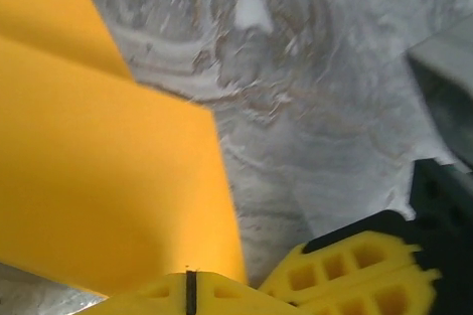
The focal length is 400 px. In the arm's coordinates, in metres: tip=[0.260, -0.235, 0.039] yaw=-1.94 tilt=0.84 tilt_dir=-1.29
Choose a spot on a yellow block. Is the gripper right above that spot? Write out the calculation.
Yellow block: at (20, 156)
Spot straight below the gripper: (151, 280)
Offset right in the image ~ -0.034 m
Offset up in the image ~ 0.033 m
Image right, in the arm's axes = (cos(yaw), sin(yaw)) = (cos(-1.94), sin(-1.94)) = (-0.361, -0.933)
Image up, in the arm's axes = (-sin(yaw), cos(yaw)) = (0.933, -0.361)
Move = offset right * image right + offset up * image up = -0.034 * (-0.361, -0.933) + 0.033 * (0.933, -0.361) = (0.043, 0.020) m
Target = tip + move = (0.260, -0.235) + (0.043, 0.020) = (0.303, -0.215) m
Distance to move = sqrt(0.043**2 + 0.020**2) = 0.047 m
Lined up (within 0.02 m)? 0.047 >= 0.02, so no
